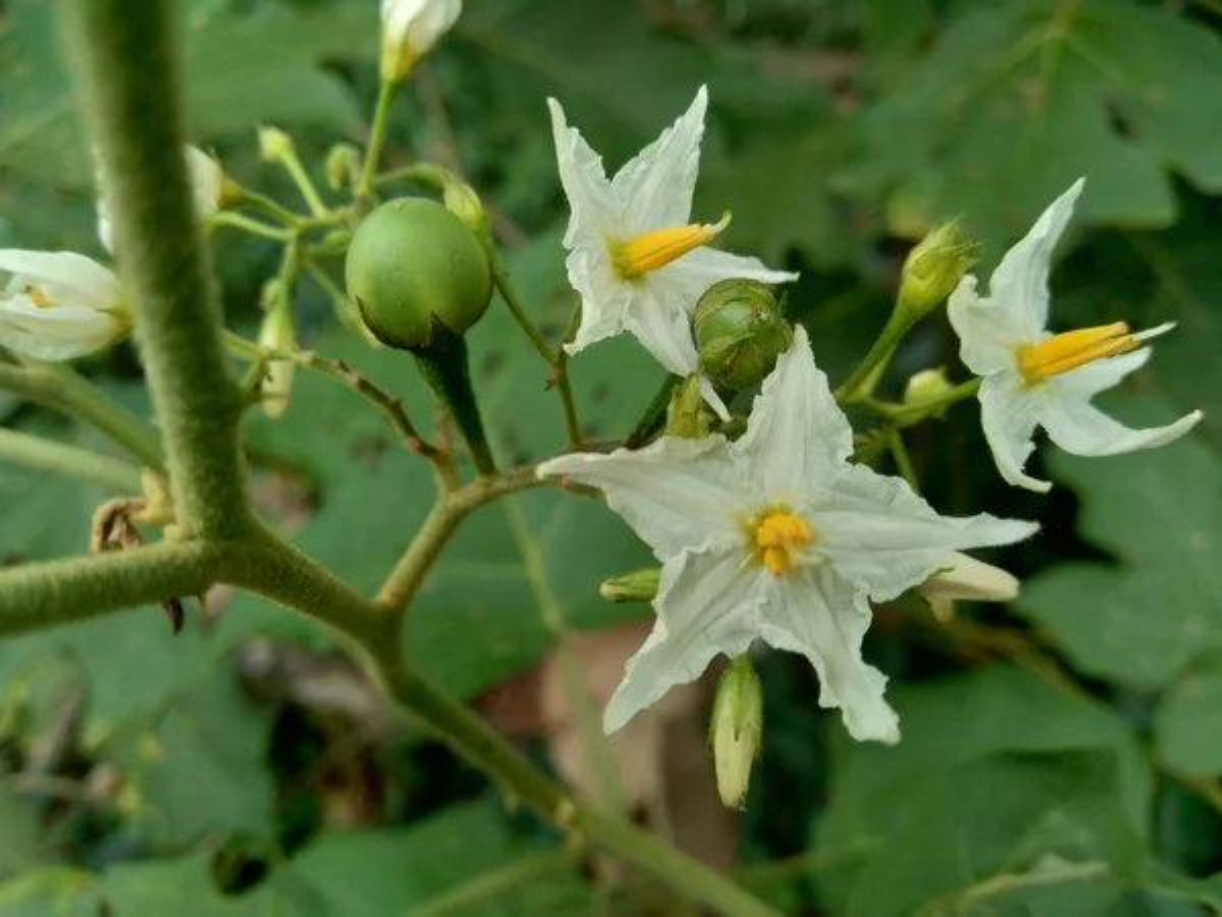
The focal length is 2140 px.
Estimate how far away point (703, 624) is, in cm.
16.1
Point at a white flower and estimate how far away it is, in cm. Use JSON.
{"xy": [772, 545], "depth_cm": 16.3}
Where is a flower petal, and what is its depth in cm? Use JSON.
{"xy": [895, 532], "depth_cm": 16.2}
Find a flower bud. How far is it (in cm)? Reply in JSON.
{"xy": [736, 730], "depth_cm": 16.2}
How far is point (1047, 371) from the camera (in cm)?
17.3
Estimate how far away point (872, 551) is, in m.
0.163
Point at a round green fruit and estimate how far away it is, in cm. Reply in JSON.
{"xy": [416, 274], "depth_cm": 15.6}
